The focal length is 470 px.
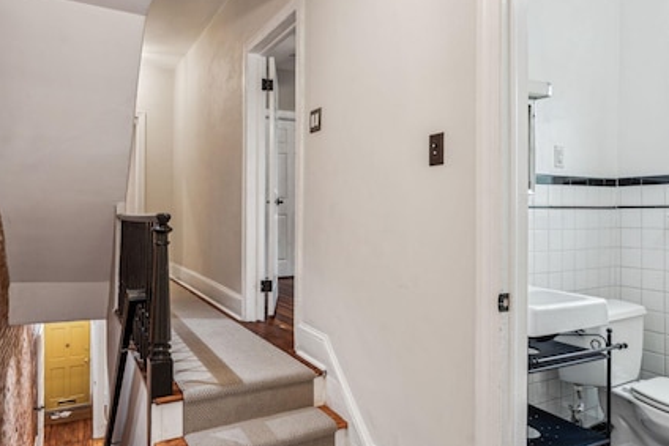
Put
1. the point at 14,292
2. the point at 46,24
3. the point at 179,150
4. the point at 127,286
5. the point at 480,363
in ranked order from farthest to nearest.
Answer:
the point at 179,150
the point at 14,292
the point at 127,286
the point at 46,24
the point at 480,363

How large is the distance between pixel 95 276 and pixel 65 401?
3.97 meters

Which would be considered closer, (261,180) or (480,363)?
(480,363)

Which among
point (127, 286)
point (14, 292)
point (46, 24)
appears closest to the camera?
point (46, 24)

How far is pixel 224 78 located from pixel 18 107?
156cm

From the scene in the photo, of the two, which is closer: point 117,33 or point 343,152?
point 343,152

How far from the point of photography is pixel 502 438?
150cm

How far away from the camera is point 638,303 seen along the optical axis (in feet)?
10.1

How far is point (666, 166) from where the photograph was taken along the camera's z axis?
2951mm

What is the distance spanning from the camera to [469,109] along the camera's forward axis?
62.1 inches

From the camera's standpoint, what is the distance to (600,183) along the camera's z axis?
10.2ft

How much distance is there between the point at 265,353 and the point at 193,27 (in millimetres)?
3149

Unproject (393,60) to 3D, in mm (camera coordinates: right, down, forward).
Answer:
(235, -661, 1921)

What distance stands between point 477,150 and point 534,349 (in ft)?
4.19

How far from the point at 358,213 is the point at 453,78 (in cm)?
75

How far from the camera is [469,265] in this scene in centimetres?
159

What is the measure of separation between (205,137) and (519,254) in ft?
10.9

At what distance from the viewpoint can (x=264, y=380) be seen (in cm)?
229

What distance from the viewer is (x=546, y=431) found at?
2.36 meters

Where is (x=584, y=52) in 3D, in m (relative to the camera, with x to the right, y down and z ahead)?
(1.52, -1.05, 2.99)

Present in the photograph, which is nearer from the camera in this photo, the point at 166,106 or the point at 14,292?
the point at 14,292

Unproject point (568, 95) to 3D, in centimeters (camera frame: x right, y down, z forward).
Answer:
(142, -78, 297)

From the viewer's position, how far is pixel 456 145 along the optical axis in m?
1.63
